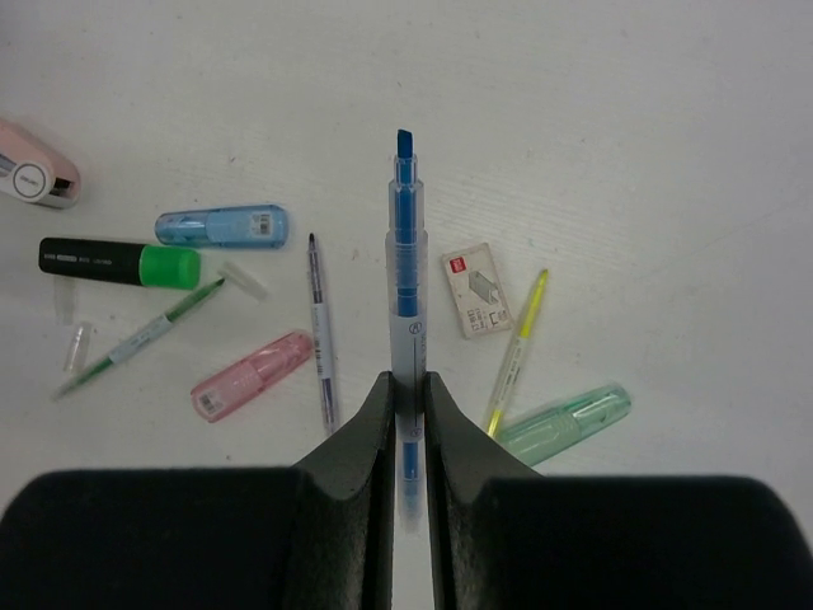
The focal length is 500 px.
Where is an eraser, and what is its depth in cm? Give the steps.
Location: (480, 304)
Edge pixels: (465, 250), (489, 332)
Size in pixels = sqrt((489 - 465)^2 + (332 - 250)^2) = 85 px
Actual size ≈ 5.2 cm
Depth = focal length * actual size / size in pixels = 500 * 5.2 / 85 = 30.6 cm
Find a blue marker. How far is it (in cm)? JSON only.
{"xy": [408, 240], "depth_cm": 11.7}
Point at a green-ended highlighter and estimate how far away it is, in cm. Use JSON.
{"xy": [131, 346], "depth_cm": 32.7}
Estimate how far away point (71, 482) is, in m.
0.034
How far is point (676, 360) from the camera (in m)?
0.316
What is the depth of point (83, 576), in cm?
3.0
